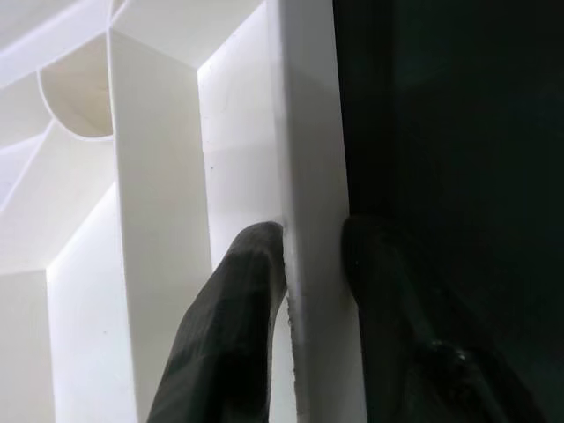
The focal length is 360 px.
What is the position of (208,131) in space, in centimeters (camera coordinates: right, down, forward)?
(-3.0, -3.2, 14.6)

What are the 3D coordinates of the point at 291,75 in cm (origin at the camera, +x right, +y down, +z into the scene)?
(0.2, -3.2, 8.5)

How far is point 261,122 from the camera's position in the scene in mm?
132

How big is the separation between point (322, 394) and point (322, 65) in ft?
0.273

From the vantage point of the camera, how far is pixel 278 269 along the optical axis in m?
0.078

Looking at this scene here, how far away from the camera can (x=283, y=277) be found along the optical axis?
8.1 centimetres

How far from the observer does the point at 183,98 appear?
0.145 m

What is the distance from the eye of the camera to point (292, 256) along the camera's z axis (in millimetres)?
79

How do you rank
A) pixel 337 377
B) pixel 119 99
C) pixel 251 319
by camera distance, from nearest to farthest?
pixel 251 319, pixel 337 377, pixel 119 99

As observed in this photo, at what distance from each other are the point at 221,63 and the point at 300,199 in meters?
0.089

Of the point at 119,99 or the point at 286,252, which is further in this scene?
the point at 119,99

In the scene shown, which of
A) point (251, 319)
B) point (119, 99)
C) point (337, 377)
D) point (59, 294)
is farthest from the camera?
point (59, 294)

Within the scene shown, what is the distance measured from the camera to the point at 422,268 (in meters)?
0.066

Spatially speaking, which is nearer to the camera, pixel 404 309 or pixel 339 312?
pixel 404 309

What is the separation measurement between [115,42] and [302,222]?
9.6 cm

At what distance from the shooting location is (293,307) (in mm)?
79

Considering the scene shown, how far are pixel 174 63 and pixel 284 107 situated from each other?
8.2cm

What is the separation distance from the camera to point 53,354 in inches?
7.68

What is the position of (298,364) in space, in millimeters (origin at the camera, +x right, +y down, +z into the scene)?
(3, 33, 77)

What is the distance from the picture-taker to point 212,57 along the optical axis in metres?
0.147

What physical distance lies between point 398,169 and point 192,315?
2.76 inches

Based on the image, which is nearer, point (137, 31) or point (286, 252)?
point (286, 252)

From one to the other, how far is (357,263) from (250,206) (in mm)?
56
